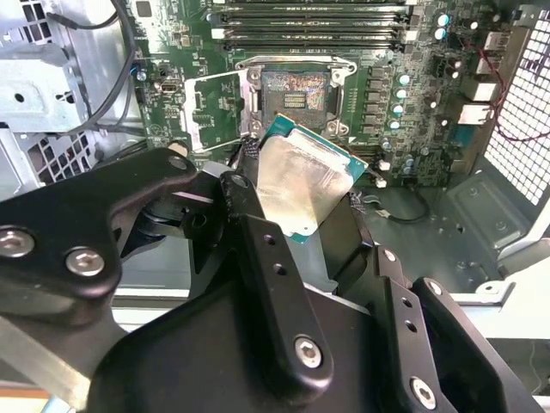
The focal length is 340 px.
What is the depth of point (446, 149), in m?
0.326
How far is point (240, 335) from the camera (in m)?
0.066
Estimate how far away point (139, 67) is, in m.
0.292
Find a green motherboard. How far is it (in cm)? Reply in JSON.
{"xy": [369, 73], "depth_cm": 28.8}
